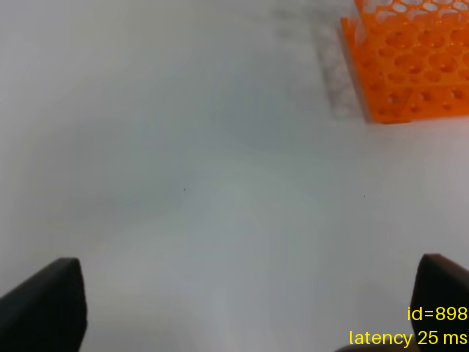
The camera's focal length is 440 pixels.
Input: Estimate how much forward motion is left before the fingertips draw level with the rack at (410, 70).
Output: around 38.2 cm
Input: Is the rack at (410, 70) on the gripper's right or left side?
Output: right
